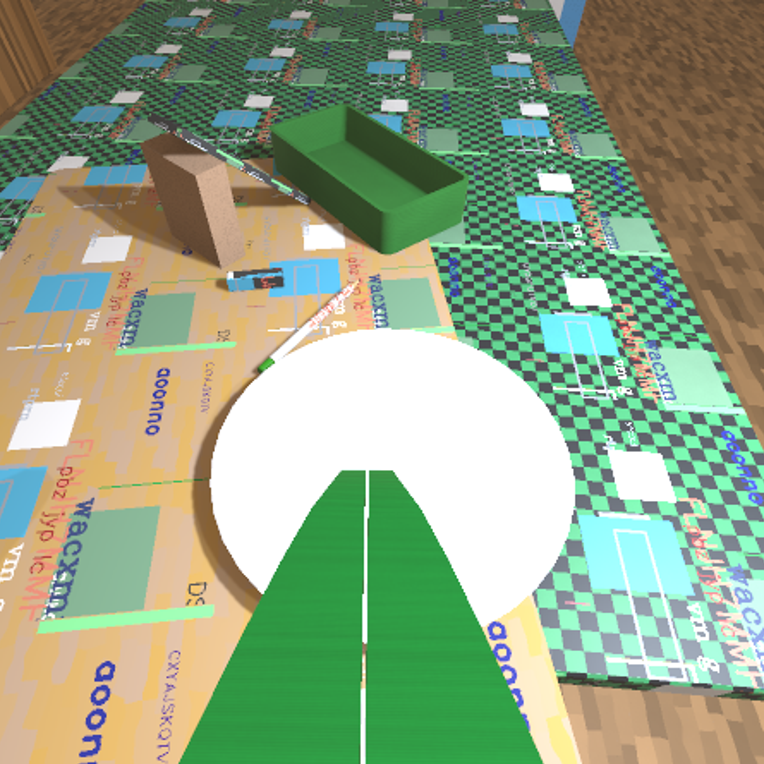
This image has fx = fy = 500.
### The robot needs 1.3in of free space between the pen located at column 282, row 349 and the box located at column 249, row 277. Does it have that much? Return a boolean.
True

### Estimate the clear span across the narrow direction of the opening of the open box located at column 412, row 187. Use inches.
About 4.1in

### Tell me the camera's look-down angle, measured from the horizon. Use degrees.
About 50°

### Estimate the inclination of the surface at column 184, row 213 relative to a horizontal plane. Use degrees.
About 90°

